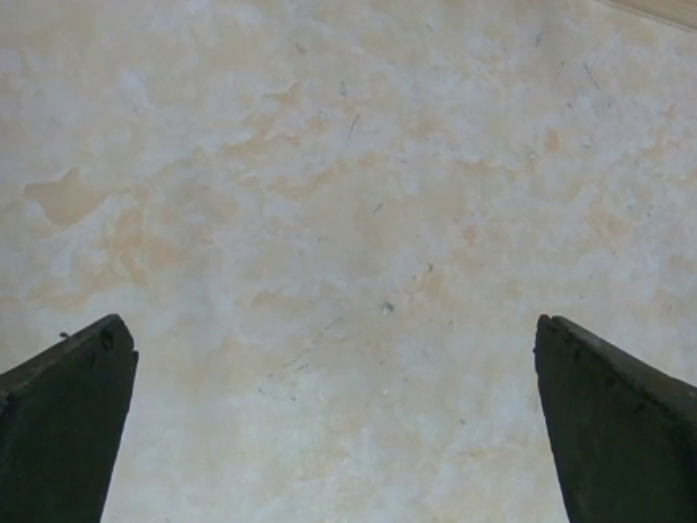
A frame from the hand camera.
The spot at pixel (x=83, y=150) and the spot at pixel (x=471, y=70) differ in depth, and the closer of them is the spot at pixel (x=83, y=150).
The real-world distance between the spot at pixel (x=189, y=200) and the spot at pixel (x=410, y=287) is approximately 0.15m.
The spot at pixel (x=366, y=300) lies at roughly 0.43m from the camera.
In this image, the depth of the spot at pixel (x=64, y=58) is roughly 0.38m.
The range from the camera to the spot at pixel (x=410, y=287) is 0.45m.
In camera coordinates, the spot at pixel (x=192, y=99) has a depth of 0.40m.
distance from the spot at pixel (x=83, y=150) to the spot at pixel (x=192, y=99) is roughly 0.07m
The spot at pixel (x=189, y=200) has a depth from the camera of 0.39m.
